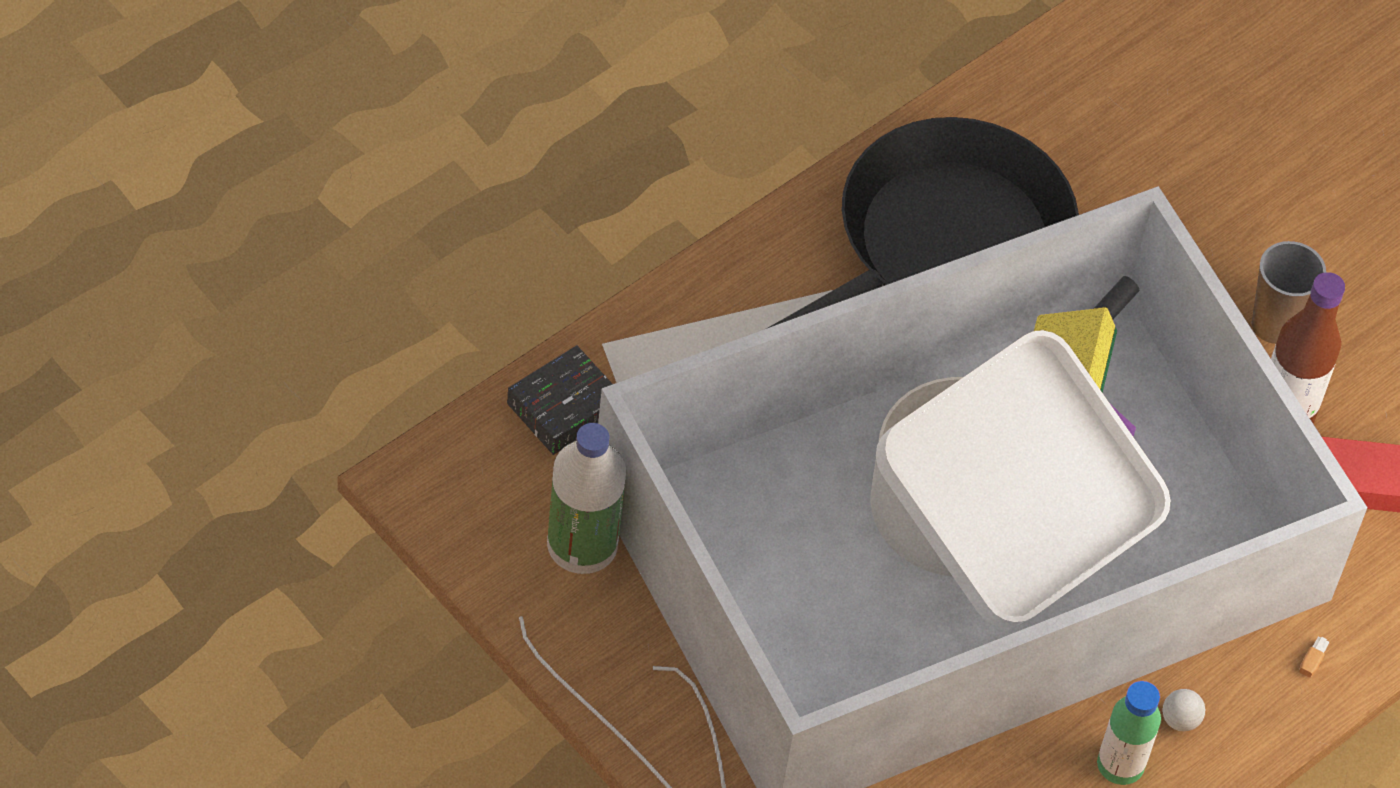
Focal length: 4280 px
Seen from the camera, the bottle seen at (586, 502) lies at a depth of 4.0 meters.
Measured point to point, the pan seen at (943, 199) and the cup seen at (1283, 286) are 0.4 meters apart.
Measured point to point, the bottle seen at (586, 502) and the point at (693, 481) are 0.2 meters apart.
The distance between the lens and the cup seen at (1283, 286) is 4.3 meters.
